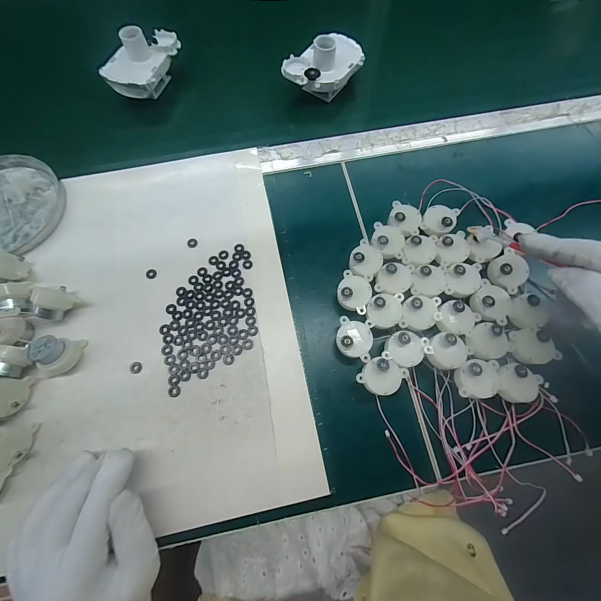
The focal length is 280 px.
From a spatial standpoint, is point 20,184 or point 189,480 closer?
point 189,480

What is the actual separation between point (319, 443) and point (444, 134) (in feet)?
1.276

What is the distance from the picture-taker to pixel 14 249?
29.8 centimetres

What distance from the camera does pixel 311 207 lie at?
32.8cm

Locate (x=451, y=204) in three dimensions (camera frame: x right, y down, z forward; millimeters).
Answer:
(167, -106, 311)

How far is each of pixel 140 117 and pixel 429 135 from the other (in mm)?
386

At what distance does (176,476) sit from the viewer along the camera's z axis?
9.41 inches

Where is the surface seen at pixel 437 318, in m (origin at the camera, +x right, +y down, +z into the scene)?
(0.125, 0.016, 0.256)

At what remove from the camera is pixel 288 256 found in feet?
1.007

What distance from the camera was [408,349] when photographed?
0.251 metres

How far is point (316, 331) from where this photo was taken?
282 mm

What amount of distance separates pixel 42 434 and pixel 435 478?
0.349 metres

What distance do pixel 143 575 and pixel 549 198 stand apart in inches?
20.55

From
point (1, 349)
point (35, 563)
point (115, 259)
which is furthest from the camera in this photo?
point (115, 259)

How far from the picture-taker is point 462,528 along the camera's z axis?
348mm

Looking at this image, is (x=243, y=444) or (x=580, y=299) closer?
(x=580, y=299)

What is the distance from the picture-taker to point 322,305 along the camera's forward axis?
29.0 cm

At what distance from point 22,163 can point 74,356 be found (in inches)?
10.18

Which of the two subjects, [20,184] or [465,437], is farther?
[20,184]

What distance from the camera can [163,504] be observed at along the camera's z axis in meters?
0.233

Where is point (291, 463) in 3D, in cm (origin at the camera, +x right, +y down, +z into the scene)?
(-0.8, 14.2, 24.6)

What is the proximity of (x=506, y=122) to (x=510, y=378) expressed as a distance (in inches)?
12.95

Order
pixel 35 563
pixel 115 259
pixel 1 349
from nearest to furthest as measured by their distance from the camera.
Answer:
pixel 35 563
pixel 1 349
pixel 115 259
